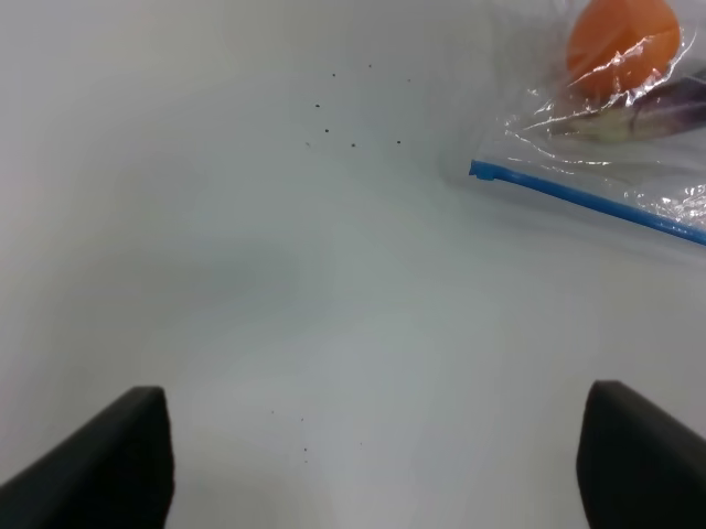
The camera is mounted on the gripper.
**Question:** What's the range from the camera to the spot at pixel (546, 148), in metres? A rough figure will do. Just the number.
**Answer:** 0.49

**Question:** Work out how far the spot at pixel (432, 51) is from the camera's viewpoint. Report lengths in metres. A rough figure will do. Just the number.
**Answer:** 0.50

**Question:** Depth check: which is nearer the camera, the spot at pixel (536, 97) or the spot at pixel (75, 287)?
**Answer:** spot at pixel (75, 287)

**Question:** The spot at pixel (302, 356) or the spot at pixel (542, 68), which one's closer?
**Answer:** spot at pixel (302, 356)

